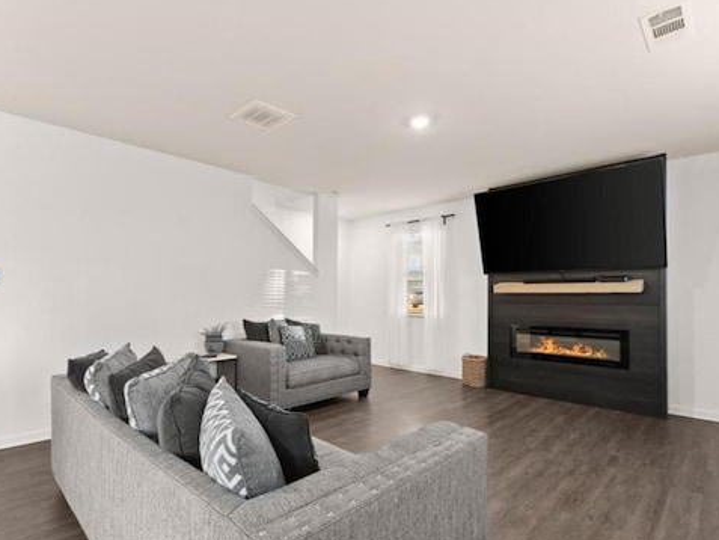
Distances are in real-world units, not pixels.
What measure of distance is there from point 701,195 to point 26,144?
603 cm

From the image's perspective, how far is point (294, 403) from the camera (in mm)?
3797

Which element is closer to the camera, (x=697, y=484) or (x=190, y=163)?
(x=697, y=484)

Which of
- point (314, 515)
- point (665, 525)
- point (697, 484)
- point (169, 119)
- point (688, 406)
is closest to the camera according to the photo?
point (314, 515)

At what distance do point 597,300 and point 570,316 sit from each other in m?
0.31

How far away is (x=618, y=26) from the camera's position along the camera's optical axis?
218 cm

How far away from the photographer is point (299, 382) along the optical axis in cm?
383

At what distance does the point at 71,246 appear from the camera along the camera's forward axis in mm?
3299

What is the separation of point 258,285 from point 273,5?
3199mm

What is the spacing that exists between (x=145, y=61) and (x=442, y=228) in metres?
4.41

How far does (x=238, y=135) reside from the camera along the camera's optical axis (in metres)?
3.49

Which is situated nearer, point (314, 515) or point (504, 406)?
point (314, 515)

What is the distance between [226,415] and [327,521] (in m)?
0.43

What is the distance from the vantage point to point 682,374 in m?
4.05

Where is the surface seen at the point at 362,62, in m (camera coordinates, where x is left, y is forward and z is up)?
(-0.01, 2.45, 1.23)

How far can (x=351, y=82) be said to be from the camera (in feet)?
8.74

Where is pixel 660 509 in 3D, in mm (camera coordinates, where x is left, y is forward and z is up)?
(-1624, 2180, -1295)

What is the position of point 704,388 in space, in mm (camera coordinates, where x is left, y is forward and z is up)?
(-3291, 3938, -1142)

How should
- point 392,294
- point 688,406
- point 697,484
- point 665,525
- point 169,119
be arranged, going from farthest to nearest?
point 392,294, point 688,406, point 169,119, point 697,484, point 665,525

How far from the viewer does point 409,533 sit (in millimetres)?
1048

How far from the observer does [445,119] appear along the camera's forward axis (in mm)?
3236

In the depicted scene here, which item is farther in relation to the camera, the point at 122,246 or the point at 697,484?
the point at 122,246

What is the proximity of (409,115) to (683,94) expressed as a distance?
6.05 ft
